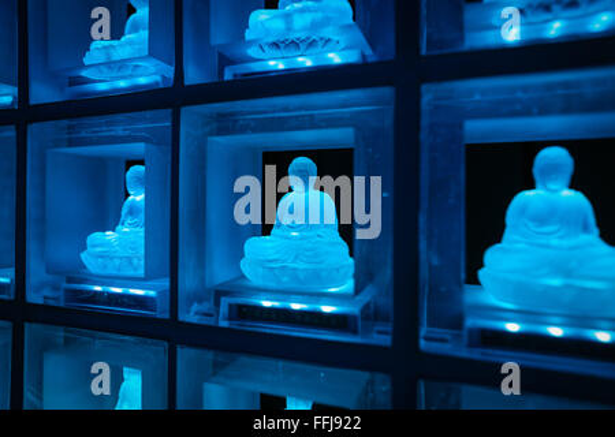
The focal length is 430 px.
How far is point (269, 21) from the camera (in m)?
0.353
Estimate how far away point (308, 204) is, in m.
0.383
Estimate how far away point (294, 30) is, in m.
0.348
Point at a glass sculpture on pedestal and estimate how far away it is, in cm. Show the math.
Location: (301, 241)
Opposite edges: (291, 288), (315, 164)
Size in the image = √((315 − 291)² + (288 − 164)²) = 126 px
True size ≈ 10.7 cm
Distance from the camera = focal length × true size / size in the image = 430 × 10.7 / 126 = 36.5 cm
